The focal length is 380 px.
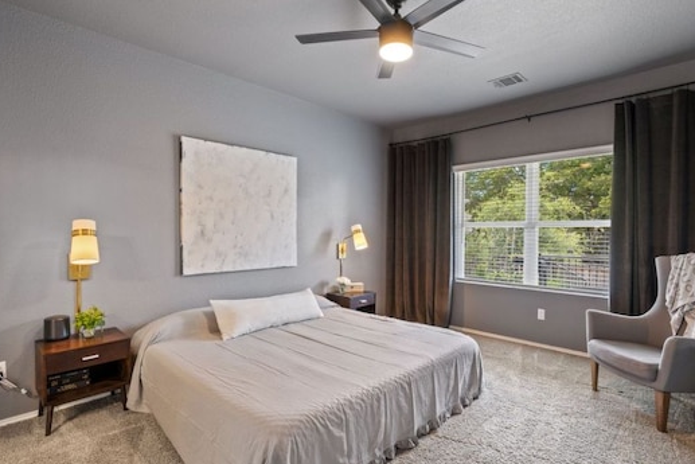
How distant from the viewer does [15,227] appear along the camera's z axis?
104 inches

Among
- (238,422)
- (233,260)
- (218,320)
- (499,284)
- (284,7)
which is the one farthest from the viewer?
(499,284)

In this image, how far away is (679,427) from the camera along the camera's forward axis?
2255mm

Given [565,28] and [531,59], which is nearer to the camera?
[565,28]

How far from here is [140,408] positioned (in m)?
2.71

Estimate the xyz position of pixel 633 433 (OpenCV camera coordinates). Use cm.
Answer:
(181, 128, 221)

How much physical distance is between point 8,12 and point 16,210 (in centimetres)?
128

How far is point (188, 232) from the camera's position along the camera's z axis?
3351mm

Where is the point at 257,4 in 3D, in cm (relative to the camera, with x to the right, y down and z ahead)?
(-57, -145, 251)

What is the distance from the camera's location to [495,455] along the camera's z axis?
206cm

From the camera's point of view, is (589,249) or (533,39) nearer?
(533,39)

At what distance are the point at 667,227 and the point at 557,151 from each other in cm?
124

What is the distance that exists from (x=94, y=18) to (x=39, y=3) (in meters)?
0.28

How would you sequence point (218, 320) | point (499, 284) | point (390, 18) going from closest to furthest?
point (390, 18)
point (218, 320)
point (499, 284)

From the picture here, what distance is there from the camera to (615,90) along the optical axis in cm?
343

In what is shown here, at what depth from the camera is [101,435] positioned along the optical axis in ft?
7.93

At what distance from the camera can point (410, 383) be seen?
2194 millimetres

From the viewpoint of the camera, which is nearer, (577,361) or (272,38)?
(272,38)

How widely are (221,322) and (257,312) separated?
287mm

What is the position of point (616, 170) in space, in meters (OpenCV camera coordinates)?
(2.50, -0.57, 3.33)

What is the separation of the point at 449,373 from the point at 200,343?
177 centimetres

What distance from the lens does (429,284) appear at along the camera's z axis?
15.5 ft

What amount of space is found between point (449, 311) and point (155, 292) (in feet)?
10.6
